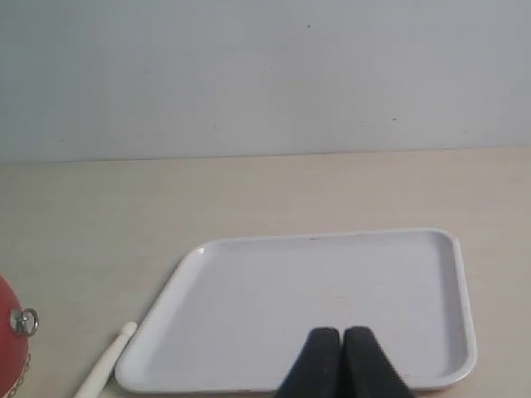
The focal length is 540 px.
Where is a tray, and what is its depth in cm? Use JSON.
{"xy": [225, 329], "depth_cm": 43.7}
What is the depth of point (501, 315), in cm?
41.0
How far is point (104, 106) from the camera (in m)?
0.768
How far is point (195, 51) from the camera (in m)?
0.693
